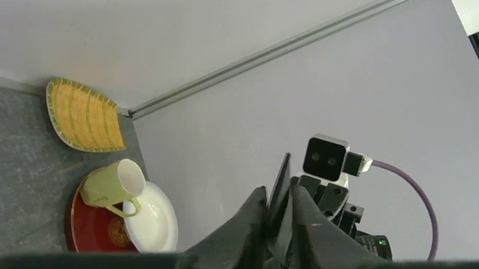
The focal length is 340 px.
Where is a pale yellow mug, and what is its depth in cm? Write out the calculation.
Location: (116, 183)
Opposite edges: (90, 175), (140, 193)
Size in pixels = √((140 - 90)² + (193 - 175)²) = 53 px
Real size ≈ 11.1 cm
Distance from the camera = focal length × real size / size in pixels = 340 × 11.1 / 53 = 71.2 cm
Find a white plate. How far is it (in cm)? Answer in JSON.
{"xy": [151, 230], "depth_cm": 86.2}
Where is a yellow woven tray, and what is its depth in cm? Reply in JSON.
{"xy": [83, 115], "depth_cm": 79.5}
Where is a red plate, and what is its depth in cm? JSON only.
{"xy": [93, 228], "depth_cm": 70.9}
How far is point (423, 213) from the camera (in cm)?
84.4
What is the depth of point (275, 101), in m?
0.944
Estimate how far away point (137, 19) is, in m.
0.637
